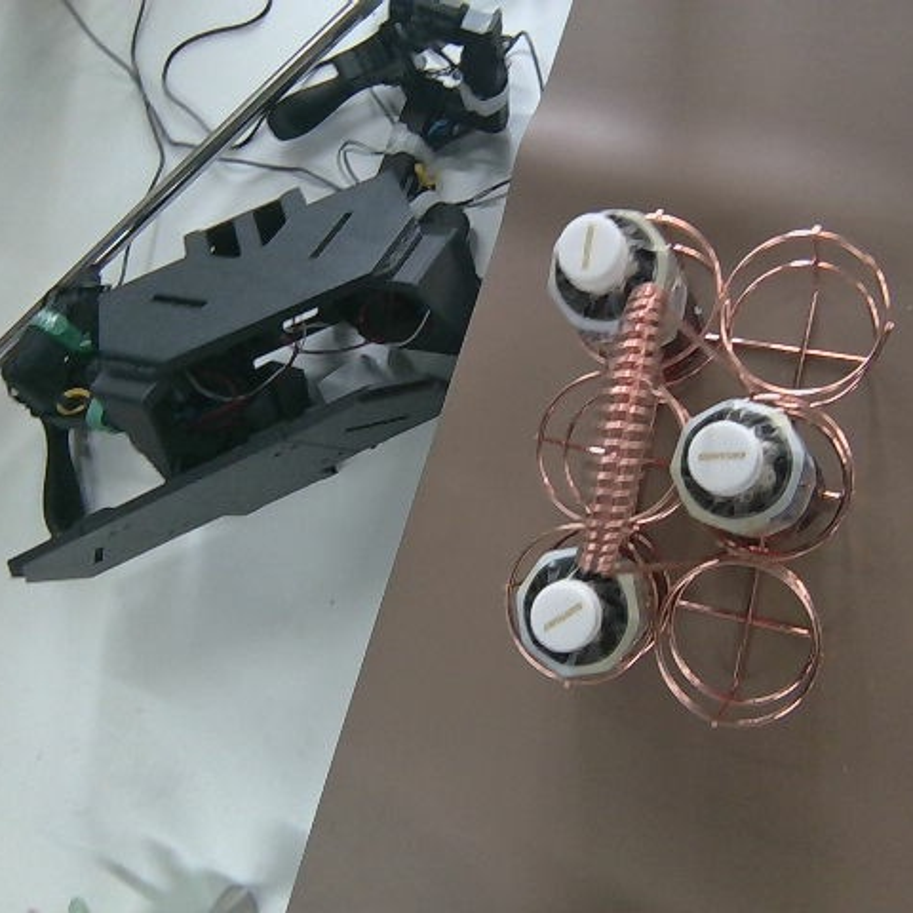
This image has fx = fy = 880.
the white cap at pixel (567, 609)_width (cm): 4
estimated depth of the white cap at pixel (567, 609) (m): 0.45
